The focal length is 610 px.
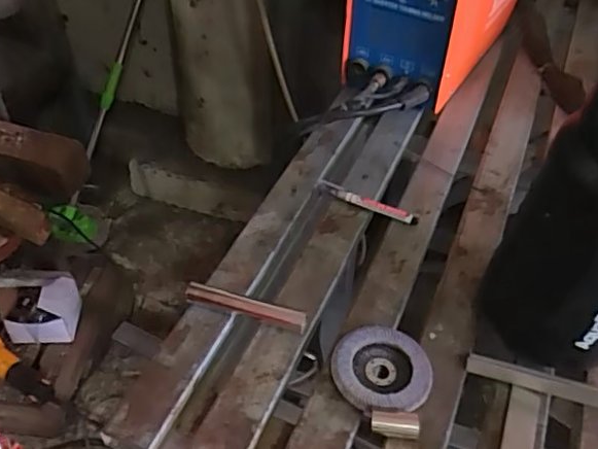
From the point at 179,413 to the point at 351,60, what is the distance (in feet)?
1.740

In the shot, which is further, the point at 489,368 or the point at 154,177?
the point at 154,177

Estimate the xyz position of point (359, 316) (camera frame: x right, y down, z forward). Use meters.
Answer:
(0.060, 0.092, 0.604)

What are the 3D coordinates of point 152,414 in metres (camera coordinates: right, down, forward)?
(-0.128, 0.166, 0.528)

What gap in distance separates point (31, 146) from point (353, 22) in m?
0.587

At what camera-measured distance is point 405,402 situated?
20.97 inches

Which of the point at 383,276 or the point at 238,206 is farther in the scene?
the point at 238,206

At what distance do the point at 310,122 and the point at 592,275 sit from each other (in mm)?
426

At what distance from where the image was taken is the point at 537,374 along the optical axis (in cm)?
54.8

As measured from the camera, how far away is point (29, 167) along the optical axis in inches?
40.75

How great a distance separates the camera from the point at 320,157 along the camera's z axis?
778 millimetres

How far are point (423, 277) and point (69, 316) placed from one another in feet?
3.059

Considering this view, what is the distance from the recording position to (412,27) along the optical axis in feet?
2.580

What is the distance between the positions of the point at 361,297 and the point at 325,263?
57 millimetres

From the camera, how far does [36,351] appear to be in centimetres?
135.4

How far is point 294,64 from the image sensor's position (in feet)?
3.972

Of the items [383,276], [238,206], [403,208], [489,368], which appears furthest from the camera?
[238,206]

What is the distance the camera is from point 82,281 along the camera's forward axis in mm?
1531

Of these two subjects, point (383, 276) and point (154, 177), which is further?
point (154, 177)

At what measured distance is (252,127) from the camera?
5.199 ft

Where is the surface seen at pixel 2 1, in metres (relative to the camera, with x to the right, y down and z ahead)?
(-0.526, -0.396, 1.072)

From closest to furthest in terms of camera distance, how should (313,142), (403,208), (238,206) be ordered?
(403,208) < (313,142) < (238,206)

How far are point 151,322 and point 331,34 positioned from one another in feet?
2.867
